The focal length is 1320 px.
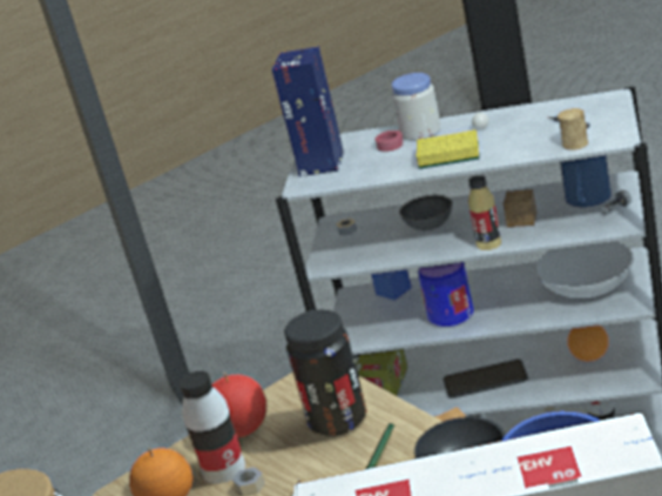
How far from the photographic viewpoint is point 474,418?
1.246 m

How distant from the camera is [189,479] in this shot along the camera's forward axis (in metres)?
1.260

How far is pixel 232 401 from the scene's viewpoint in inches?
51.89

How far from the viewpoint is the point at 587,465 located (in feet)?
2.462

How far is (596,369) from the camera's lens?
7.791 ft

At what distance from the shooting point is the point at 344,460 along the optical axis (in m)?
1.278

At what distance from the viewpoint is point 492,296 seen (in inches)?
93.45

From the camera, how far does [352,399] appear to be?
4.267ft

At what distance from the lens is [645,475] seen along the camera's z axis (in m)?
0.738
